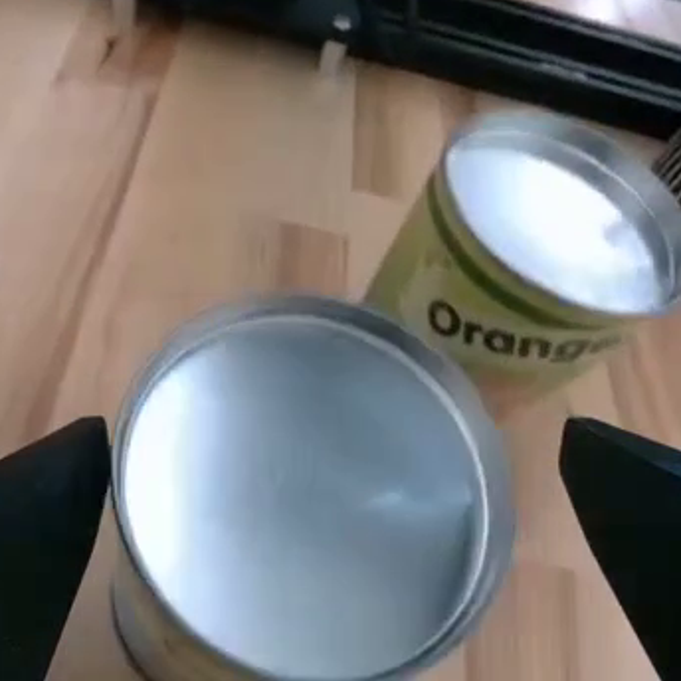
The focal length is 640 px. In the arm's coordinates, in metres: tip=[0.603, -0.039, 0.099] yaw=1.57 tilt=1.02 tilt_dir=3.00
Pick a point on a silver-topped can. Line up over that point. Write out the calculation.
Silver-topped can: at (299, 495)
Where the gripper would land: (343, 445)
Offset right in the picture ≈ -0.008 m
Offset up in the picture ≈ -0.009 m
Picture right, in the arm's axes = (cos(yaw), sin(yaw)) = (cos(1.57), sin(1.57)) = (0.001, 1.000)
Picture up, in the arm's axes = (-sin(yaw), cos(yaw)) = (-1.000, 0.001)
Move = offset right * picture right + offset up * picture up = -0.008 * (0.001, 1.000) + (-0.009) * (-1.000, 0.001) = (0.009, -0.008) m
Target = tip + move = (0.603, -0.039) + (0.009, -0.008) = (0.612, -0.047) m
Length of the move = sqrt(0.009^2 + (-0.008)^2) = 0.012 m
Lined up before moving (within 0.02 m)? 0.012 < 0.02, so yes
